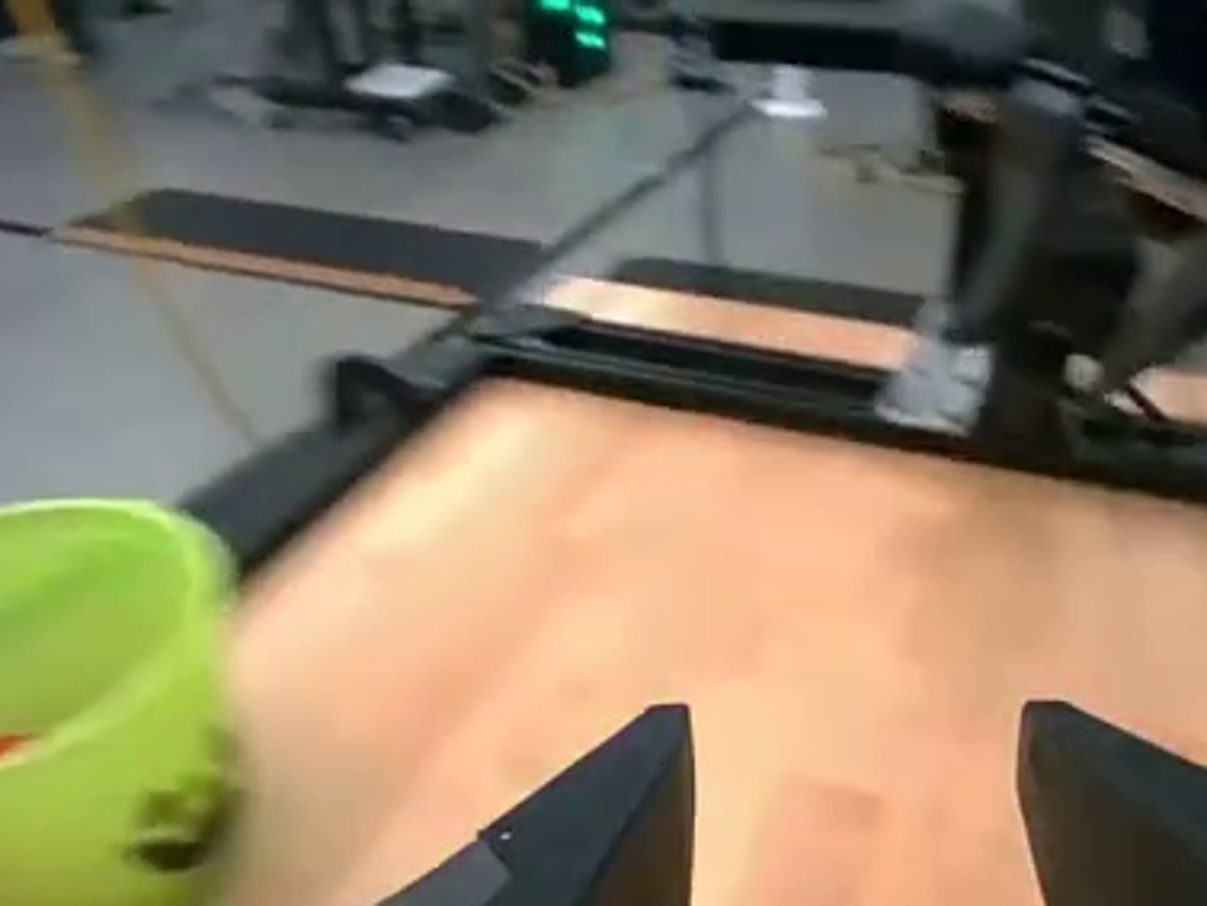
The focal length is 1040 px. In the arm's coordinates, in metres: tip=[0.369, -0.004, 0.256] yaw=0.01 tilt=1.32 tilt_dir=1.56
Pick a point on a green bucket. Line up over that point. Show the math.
Green bucket: at (17, 635)
Going straight down, the gripper lands: below the image
Offset right in the image ≈ -0.287 m
Offset up in the image ≈ 0.240 m
Image right, in the arm's axes = (cos(yaw), sin(yaw)) = (cos(0.01), sin(0.01)) = (1.000, 0.010)
Image up, in the arm's axes = (-sin(yaw), cos(yaw)) = (-0.010, 1.000)
Move = offset right * image right + offset up * image up = -0.287 * (1.000, 0.010) + 0.240 * (-0.010, 1.000) = (-0.289, 0.237) m
Target = tip + move = (0.369, -0.004) + (-0.289, 0.237) = (0.080, 0.233) m
Distance to move = sqrt((-0.289)^2 + 0.237^2) = 0.374 m
Lined up to begin with (within 0.02 m)? 0.374 >= 0.02, so no
